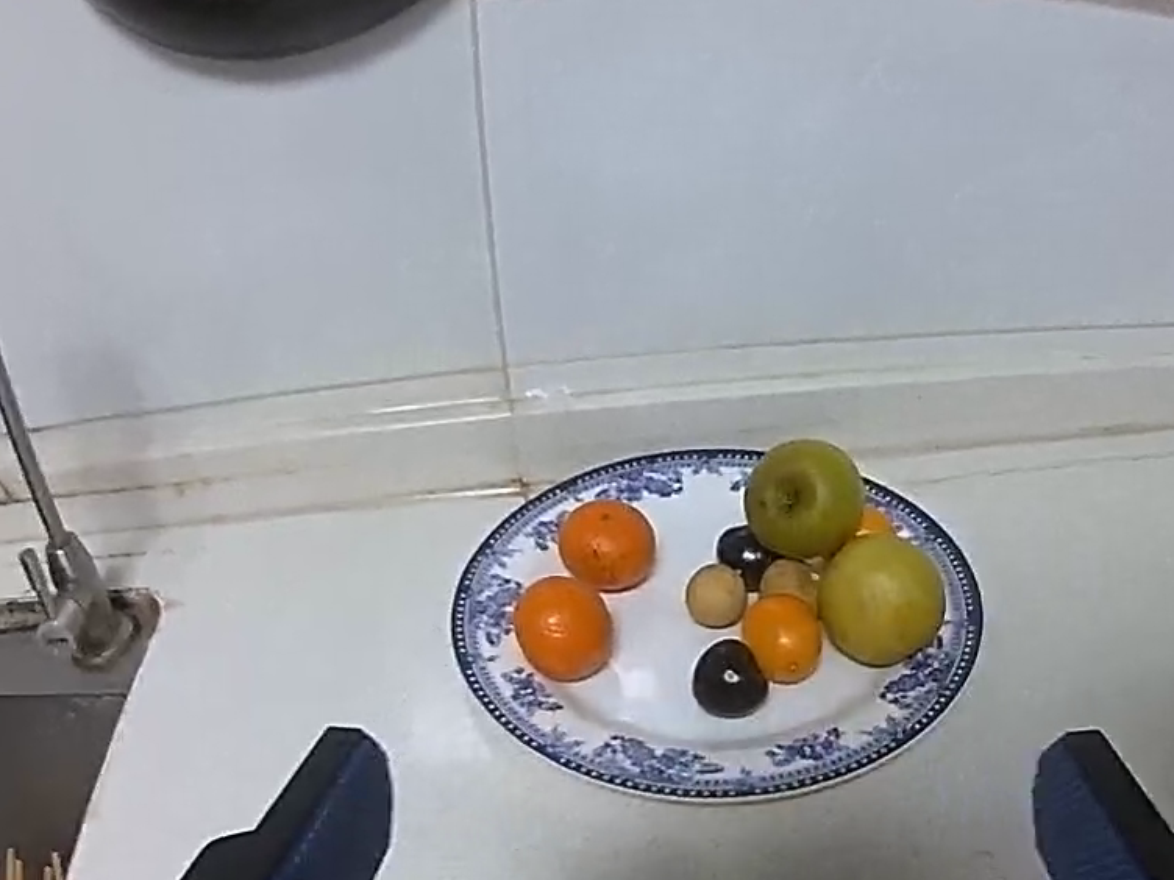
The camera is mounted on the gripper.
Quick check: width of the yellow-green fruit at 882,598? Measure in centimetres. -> I'd say 5 cm.
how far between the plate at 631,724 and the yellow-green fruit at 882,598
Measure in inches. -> Just about 4 in.
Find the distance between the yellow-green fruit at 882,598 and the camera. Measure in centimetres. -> Its depth is about 35 cm.
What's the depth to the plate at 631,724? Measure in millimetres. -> The depth is 342 mm.
